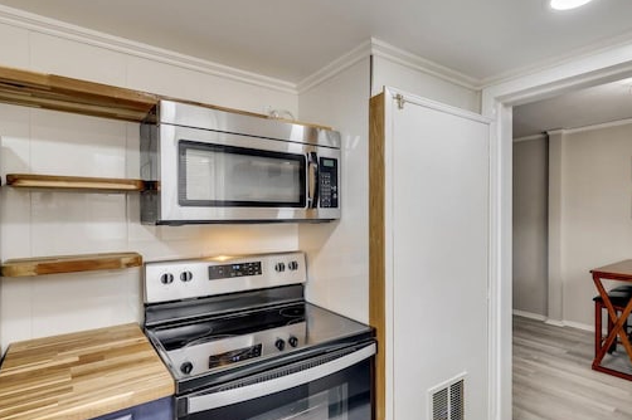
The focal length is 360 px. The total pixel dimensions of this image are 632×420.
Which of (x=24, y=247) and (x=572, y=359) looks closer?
(x=24, y=247)

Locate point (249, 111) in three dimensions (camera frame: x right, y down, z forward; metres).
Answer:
(-0.35, -0.53, 2.02)

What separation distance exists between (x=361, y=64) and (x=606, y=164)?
3.89 m

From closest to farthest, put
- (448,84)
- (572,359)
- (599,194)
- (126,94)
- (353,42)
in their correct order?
(126,94) → (353,42) → (448,84) → (572,359) → (599,194)

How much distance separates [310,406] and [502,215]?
1.44 meters

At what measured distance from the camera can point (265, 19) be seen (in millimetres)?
1490

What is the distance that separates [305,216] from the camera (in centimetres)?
170

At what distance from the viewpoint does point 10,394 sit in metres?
1.09

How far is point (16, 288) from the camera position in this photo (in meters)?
1.49

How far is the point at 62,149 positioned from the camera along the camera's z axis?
158cm

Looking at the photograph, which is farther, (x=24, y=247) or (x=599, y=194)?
(x=599, y=194)

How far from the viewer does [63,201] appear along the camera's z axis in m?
1.58

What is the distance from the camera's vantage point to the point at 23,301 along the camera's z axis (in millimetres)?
1498

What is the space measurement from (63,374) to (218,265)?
731 mm

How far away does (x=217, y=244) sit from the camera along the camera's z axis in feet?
6.25

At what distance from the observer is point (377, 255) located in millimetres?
1520

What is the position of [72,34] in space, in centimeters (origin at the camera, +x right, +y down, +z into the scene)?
(-99, -71, 158)

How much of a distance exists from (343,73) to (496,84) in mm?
903

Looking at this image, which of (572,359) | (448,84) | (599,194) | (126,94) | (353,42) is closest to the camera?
(126,94)

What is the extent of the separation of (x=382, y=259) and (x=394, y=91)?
0.71 meters

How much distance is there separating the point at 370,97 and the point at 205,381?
50.5 inches

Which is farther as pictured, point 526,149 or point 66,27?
point 526,149

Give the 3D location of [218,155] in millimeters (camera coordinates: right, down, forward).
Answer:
(-389, -219, 1507)
